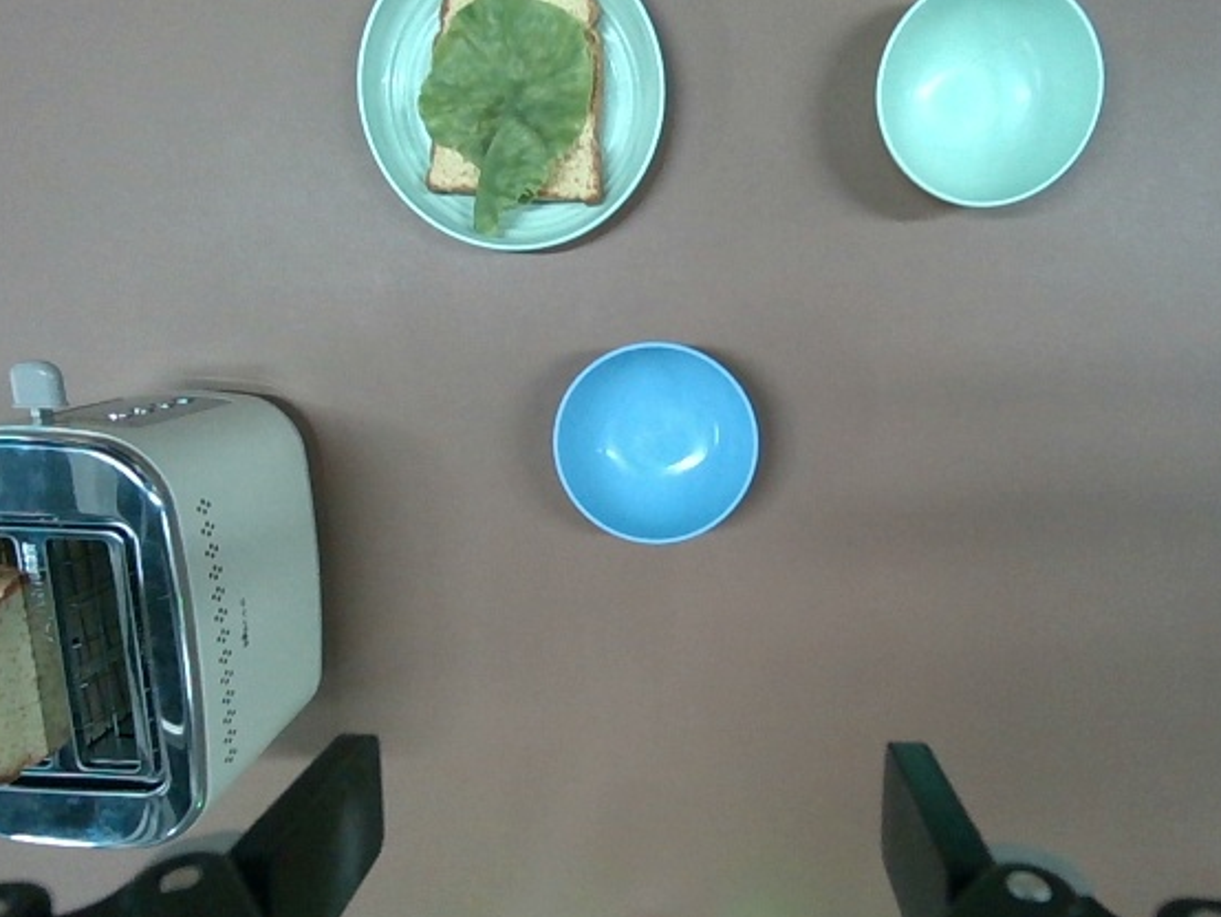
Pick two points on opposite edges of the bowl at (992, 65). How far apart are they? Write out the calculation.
Actual size ≈ 13.5 cm
Opposite edges: (878, 87), (1103, 87)
Apparent size = 1103 − 878 = 225 px
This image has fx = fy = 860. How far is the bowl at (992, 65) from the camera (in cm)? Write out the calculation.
Distance = focal length × actual size / apparent size = 860 × 13.5 / 225 = 51.6 cm
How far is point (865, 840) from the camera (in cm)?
68.1
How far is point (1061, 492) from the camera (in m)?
0.616
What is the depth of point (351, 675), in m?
0.667
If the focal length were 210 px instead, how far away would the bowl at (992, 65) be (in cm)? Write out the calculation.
Distance = focal length × actual size / apparent size = 210 × 13.5 / 225 = 12.6 cm
